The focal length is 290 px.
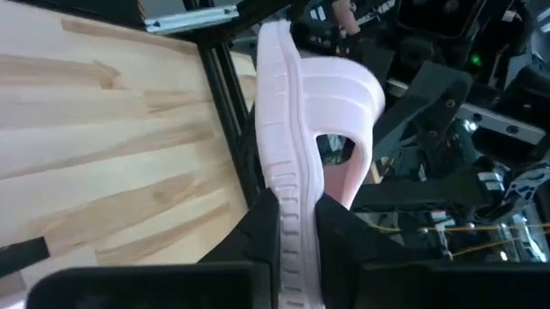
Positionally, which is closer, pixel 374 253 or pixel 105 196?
pixel 374 253

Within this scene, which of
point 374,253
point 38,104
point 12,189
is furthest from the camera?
point 38,104

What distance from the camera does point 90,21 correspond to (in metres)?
0.377

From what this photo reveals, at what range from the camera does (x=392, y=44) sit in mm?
198

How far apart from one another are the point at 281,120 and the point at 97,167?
1.034 feet

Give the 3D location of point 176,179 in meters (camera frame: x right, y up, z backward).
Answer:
(-0.146, -0.036, -0.431)

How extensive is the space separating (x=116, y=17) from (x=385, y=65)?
40.2 cm

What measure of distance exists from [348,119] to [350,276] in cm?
6.3

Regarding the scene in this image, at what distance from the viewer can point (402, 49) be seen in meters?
0.192

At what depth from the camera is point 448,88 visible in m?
0.170

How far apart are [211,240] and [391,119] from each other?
372mm

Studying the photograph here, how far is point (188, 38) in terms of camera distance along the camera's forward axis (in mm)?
531

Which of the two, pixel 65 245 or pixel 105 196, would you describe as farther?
pixel 105 196

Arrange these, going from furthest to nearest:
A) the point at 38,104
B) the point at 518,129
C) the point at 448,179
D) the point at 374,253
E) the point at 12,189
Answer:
1. the point at 448,179
2. the point at 38,104
3. the point at 12,189
4. the point at 518,129
5. the point at 374,253

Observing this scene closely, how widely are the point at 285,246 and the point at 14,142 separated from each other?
1.046ft

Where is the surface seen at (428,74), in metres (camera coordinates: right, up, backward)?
(0.091, 0.047, -0.171)

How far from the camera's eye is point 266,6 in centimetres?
48.4

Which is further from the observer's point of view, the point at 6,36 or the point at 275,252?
the point at 6,36

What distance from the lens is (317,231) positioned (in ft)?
0.293

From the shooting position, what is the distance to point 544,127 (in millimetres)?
175

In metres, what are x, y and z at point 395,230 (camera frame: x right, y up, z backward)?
(1.796, -1.137, -4.343)

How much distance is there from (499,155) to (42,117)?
0.415 m

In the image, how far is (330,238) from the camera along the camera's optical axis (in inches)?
3.12
